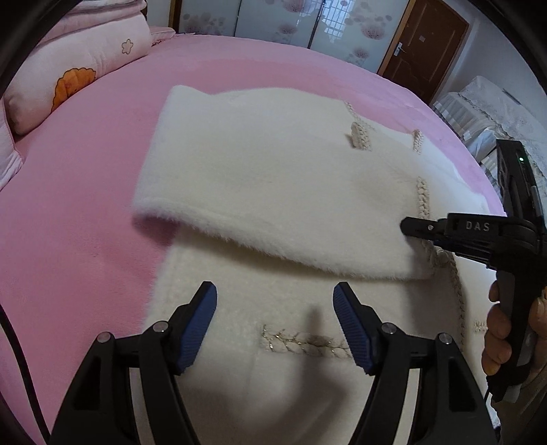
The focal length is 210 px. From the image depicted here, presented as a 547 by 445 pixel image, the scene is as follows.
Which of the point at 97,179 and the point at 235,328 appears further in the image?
the point at 97,179

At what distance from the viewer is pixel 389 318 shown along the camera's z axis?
140 mm

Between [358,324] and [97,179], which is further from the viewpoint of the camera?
[97,179]

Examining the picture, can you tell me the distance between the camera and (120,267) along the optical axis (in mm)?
127

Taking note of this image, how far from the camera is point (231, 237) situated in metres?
0.135

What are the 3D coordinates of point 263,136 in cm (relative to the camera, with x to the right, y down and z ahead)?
(-0.8, -9.6, 19.7)

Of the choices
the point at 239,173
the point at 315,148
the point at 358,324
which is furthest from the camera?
the point at 315,148

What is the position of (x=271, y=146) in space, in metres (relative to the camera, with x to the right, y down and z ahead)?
(0.000, -0.083, 0.191)

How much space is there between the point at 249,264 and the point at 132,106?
1.114ft

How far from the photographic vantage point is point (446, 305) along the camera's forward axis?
5.98 inches

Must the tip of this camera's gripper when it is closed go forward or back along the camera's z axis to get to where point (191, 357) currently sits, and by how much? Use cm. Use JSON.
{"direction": "back", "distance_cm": 6.0}

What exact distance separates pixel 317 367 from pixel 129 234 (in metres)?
0.170

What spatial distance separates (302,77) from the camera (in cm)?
45.6

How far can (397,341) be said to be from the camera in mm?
62

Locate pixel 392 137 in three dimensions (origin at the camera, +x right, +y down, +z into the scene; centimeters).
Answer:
(23.0, -18.2, 32.6)

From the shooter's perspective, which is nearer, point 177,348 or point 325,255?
point 177,348

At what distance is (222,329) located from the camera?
0.117 meters

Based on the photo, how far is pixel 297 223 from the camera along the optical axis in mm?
150

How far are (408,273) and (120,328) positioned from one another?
23.1 centimetres

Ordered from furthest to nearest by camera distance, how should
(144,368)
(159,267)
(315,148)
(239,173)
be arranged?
(315,148)
(239,173)
(159,267)
(144,368)

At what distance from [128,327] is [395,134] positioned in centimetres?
49.3

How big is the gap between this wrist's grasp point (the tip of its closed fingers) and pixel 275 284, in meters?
0.009

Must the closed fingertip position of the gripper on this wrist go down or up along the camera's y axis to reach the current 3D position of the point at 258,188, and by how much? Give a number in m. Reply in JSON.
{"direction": "up", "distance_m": 0.068}

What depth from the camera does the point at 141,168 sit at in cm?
18.0

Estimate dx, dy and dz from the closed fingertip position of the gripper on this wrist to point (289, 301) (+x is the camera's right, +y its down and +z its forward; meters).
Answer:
(0.012, 0.011, 0.004)

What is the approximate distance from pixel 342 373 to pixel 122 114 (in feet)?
1.389

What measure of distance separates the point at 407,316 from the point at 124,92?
57.9 cm
